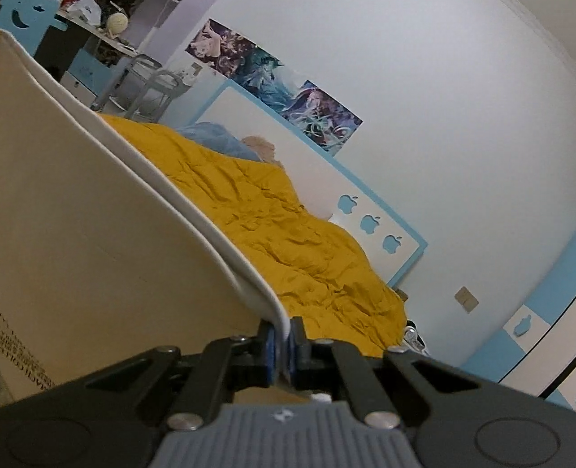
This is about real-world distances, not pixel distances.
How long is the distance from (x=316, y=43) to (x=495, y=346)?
2.173 m

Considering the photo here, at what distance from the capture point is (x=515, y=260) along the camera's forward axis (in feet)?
5.739

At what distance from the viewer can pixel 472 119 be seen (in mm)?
1708

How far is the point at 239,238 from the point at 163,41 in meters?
1.612

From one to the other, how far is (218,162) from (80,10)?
164.1 centimetres

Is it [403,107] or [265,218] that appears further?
[403,107]

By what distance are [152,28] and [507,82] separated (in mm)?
2291

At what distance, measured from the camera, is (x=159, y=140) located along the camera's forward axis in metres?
1.193

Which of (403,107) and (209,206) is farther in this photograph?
(403,107)

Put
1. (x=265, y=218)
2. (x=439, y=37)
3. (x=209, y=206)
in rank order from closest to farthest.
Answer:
(x=209, y=206), (x=265, y=218), (x=439, y=37)

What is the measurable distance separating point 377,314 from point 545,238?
4.351ft

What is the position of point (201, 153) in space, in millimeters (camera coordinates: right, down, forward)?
(-366, -342, 1360)

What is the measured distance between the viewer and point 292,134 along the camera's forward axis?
1897 mm

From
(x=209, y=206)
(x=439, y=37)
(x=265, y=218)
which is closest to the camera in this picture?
(x=209, y=206)

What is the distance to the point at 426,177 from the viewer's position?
181.5 centimetres

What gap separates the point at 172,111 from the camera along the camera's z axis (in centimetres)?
203.3

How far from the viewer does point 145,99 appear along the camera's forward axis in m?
1.780

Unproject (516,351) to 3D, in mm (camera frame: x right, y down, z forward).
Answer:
(1297, 647, 1481)

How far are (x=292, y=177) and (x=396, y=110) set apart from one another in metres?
0.742

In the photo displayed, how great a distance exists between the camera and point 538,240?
1697mm

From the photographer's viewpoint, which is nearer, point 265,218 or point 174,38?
point 265,218

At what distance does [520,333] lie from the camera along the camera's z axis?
1550 mm

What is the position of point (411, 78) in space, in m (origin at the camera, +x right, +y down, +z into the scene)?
(0.738, -0.935, 1.748)
